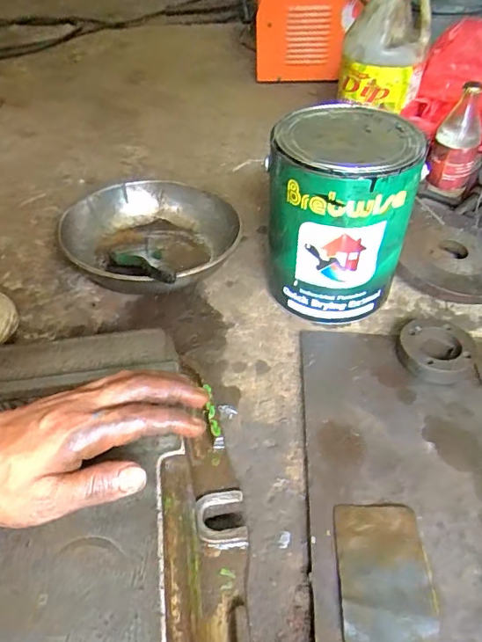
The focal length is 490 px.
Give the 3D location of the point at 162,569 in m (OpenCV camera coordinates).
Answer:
(-0.045, 0.143, 0.285)

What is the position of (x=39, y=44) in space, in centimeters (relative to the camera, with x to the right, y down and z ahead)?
(-67.3, -92.2, 164.3)

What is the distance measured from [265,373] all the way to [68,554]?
308 millimetres

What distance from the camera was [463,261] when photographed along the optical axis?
65.2cm

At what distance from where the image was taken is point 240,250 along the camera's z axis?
72.3 centimetres

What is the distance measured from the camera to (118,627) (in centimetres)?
26.5

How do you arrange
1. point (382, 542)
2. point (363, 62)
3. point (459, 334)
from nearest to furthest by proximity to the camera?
point (382, 542) < point (459, 334) < point (363, 62)

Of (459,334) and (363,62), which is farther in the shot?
(363,62)

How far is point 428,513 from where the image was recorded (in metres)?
0.431

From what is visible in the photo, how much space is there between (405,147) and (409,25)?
41.6cm

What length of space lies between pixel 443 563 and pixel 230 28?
1.541 metres

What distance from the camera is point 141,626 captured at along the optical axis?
10.40 inches

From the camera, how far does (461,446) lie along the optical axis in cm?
47.9

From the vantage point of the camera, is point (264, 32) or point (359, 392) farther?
point (264, 32)

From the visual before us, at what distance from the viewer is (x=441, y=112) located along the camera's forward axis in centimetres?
82.7

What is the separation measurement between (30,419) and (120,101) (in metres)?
1.187

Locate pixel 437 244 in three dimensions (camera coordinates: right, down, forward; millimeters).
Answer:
(265, -103, 665)

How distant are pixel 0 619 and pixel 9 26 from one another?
2047mm

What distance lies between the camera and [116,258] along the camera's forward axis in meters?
0.666

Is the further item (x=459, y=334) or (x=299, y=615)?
(x=459, y=334)

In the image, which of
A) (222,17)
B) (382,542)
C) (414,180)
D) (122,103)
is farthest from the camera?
(222,17)

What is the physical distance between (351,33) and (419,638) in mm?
849

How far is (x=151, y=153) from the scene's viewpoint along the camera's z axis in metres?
0.973
